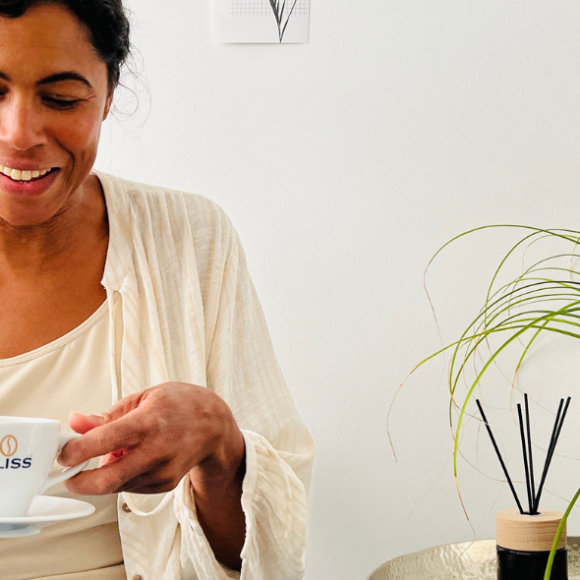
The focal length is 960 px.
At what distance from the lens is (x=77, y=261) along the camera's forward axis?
3.41 ft

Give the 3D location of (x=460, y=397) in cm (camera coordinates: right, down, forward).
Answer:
(23, 15, 131)

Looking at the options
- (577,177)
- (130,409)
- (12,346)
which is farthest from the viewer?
(577,177)

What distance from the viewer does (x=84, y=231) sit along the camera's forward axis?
41.7 inches

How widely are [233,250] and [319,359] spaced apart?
1.07 feet

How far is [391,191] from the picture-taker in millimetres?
1319

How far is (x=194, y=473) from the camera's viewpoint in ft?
2.83

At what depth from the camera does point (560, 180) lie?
49.8 inches

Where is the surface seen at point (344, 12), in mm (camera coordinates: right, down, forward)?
(75, -382, 1328)

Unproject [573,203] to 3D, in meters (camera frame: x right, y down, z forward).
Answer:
(0.38, -0.11, 1.26)

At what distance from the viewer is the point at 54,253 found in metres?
1.04

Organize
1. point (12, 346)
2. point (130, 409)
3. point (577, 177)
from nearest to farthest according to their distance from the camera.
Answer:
1. point (130, 409)
2. point (12, 346)
3. point (577, 177)

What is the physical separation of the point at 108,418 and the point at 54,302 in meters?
0.29

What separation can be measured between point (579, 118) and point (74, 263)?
2.23 feet

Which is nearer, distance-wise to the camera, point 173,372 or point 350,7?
point 173,372

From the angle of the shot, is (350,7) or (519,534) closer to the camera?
(519,534)

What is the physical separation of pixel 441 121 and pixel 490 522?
21.7 inches

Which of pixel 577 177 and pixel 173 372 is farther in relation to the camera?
pixel 577 177

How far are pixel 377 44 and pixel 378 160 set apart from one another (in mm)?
158

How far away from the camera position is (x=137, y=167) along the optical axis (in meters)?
1.41

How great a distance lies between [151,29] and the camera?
55.2 inches

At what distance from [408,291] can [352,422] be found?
0.20 m

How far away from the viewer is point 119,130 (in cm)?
142
